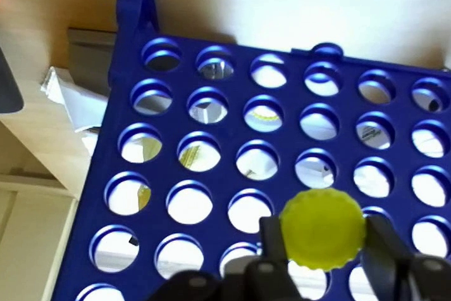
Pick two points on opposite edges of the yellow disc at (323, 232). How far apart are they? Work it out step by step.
Physical size ≈ 2.8 cm
Edges: (315, 189), (331, 268)
Size in pixels = √((331 − 315)² + (268 − 189)²) = 81 px
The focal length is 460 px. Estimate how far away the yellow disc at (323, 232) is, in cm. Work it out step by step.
Depth = focal length × physical size ÷ size in pixels = 460 × 2.8 ÷ 81 = 15.9 cm
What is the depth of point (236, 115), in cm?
27.6
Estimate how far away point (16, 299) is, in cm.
80.8
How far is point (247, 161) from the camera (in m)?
0.281
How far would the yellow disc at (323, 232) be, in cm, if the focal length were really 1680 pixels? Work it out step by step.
Depth = focal length × physical size ÷ size in pixels = 1680 × 2.8 ÷ 81 = 58.1 cm
